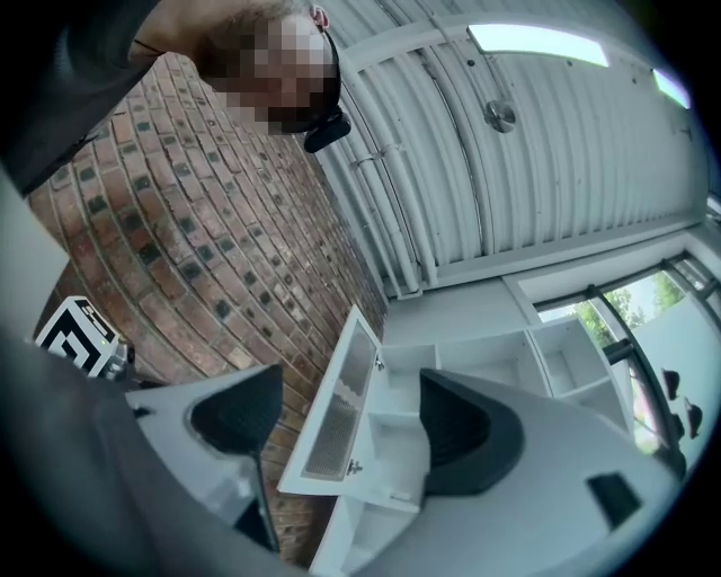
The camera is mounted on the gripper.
Query: what's the real distance the surface at x=434, y=237 to the door located at x=339, y=389
Result: around 1366 millimetres
Query: how far away is the surface at x=366, y=156 from the camera in this shot
Result: around 828 millimetres
Query: The door located at x=339, y=389: more than 200 millimetres from the lens or not?
Result: yes
Query: Check whether the surface at x=279, y=313 lies at a greater depth than the surface at x=354, y=257.
Result: no
Query: Estimate depth: the surface at x=434, y=237.
Result: around 1373 millimetres
